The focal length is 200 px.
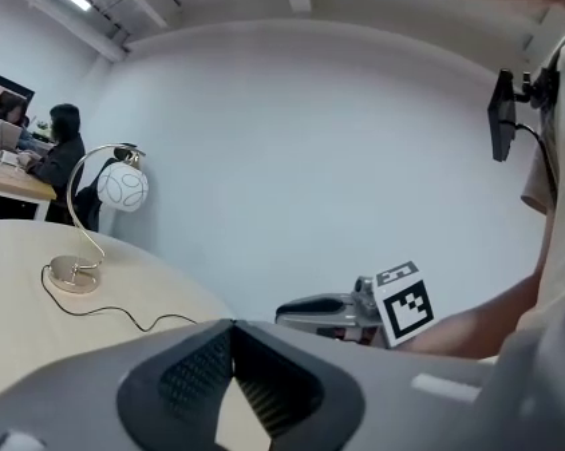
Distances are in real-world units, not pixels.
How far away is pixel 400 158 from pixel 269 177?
2.356ft

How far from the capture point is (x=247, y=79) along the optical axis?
1.292 meters

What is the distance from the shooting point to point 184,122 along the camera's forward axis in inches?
53.34

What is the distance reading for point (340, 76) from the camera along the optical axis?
1157mm

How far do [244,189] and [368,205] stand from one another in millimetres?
682

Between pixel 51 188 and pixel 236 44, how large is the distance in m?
1.806

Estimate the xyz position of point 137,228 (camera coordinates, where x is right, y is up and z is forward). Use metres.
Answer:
(-1.119, -0.024, 1.307)

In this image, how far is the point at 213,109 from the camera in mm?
1314

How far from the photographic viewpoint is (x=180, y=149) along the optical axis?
132.4 centimetres

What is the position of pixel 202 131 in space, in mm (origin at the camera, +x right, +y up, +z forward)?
(-548, 689, 1300)

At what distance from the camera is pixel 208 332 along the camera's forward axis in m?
0.085

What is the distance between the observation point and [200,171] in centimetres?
125.7

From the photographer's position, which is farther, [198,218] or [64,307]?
[198,218]

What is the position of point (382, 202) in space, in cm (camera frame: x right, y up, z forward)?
(50.4, 11.1, 101.9)

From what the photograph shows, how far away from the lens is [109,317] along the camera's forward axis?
343 mm

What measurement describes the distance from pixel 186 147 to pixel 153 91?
983 millimetres

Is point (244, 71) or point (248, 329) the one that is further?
point (244, 71)

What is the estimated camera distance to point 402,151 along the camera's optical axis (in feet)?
3.378

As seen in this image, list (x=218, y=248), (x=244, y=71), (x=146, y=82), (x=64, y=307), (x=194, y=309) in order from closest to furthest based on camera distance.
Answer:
(x=64, y=307) < (x=194, y=309) < (x=218, y=248) < (x=244, y=71) < (x=146, y=82)

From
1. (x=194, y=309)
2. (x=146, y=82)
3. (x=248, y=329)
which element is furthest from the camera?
(x=146, y=82)

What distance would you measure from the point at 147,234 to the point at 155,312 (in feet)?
3.383

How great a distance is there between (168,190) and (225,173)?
48.1 centimetres

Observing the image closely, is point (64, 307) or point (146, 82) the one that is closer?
point (64, 307)
